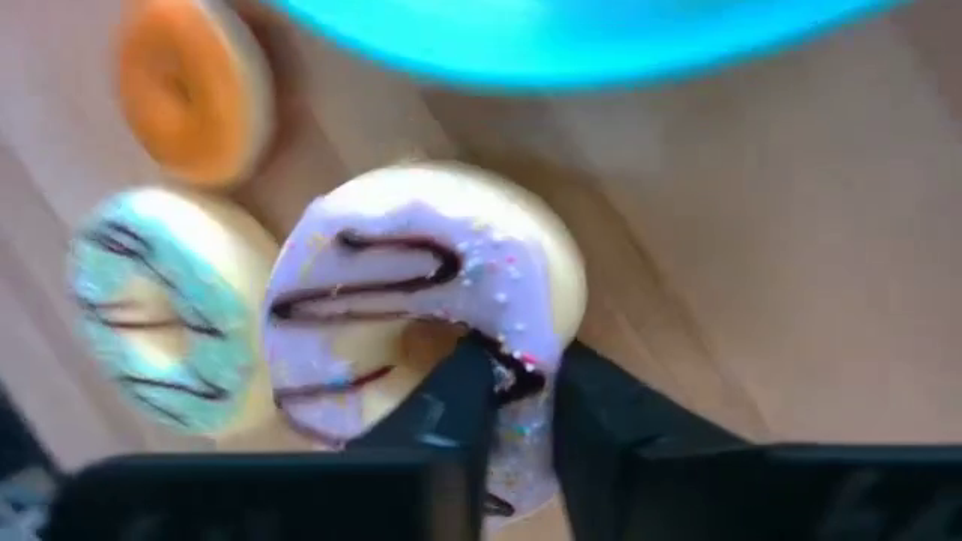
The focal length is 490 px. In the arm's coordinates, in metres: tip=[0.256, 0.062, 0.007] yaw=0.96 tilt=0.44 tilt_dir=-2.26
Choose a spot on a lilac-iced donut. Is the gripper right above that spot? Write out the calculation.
Lilac-iced donut: at (429, 242)
Where the gripper would land: (548, 322)
Error right in the picture ~ -0.011 m
Error up in the picture ~ 0.029 m
Picture right, in the arm's axes = (cos(yaw), sin(yaw)) = (cos(0.96), sin(0.96)) = (0.574, 0.819)
Picture up, in the arm's axes = (-sin(yaw), cos(yaw)) = (-0.819, 0.574)
Move = error right * picture right + error up * picture up = -0.011 * (0.574, 0.819) + 0.029 * (-0.819, 0.574) = (-0.030, 0.008) m
New position = tip + move = (0.256, 0.062) + (-0.030, 0.008) = (0.226, 0.070) m
Distance to move = sqrt((-0.030)**2 + 0.008**2) = 0.031 m
Lined up (within 0.02 m)? 0.031 >= 0.02, so no
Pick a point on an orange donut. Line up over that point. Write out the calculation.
Orange donut: at (196, 89)
Where the gripper would land: (548, 322)
Error right in the picture ~ -0.088 m
Error up in the picture ~ 0.057 m
Picture right, in the arm's axes = (cos(yaw), sin(yaw)) = (cos(0.96), sin(0.96)) = (0.574, 0.819)
Picture up, in the arm's axes = (-sin(yaw), cos(yaw)) = (-0.819, 0.574)
Move = error right * picture right + error up * picture up = -0.088 * (0.574, 0.819) + 0.057 * (-0.819, 0.574) = (-0.097, -0.039) m
New position = tip + move = (0.256, 0.062) + (-0.097, -0.039) = (0.159, 0.023) m
Distance to move = sqrt((-0.097)**2 + (-0.039)**2) = 0.105 m
Lined up before moving (within 0.02 m)? 0.105 >= 0.02, so no
